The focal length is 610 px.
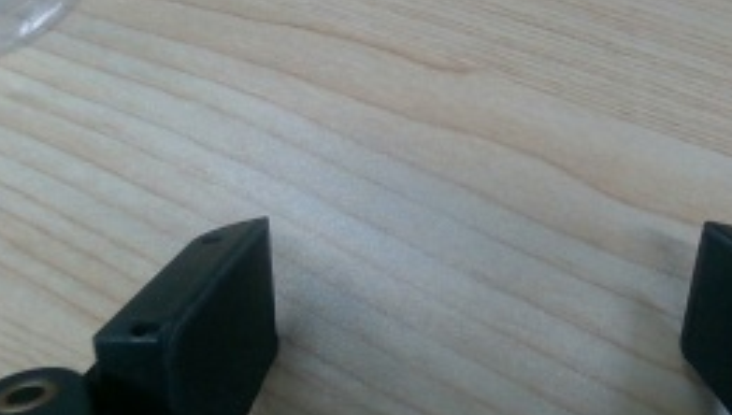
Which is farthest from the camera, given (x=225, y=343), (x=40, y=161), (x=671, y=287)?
(x=40, y=161)

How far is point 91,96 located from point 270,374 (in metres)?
0.077

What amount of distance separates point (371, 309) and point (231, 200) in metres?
0.036

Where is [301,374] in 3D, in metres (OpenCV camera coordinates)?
(-0.011, 0.028, 0.102)

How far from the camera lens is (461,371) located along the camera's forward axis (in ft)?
0.328

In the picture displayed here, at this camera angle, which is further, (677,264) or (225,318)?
(677,264)

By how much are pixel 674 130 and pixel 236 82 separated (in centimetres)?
9.4

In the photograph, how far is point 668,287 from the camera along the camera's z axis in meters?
0.104

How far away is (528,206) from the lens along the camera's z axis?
0.378 ft

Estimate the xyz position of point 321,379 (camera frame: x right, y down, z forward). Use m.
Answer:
(-0.007, 0.029, 0.101)

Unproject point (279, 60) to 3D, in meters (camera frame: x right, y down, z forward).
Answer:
(-0.019, -0.033, 0.140)

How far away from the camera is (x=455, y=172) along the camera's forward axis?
0.396 ft

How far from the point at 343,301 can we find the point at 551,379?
0.038 metres

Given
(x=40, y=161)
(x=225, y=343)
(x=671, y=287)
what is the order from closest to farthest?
(x=225, y=343) < (x=671, y=287) < (x=40, y=161)

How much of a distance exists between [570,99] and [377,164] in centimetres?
4.4

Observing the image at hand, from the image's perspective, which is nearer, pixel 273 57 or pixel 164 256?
pixel 164 256

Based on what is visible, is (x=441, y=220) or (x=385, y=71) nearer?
(x=441, y=220)

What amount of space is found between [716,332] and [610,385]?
0.022 metres

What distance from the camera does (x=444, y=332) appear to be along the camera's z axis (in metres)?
0.104

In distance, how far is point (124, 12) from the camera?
5.98 inches

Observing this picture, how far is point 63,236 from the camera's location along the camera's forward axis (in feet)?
0.394

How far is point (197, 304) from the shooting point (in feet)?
0.225

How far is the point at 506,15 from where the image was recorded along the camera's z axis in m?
0.142
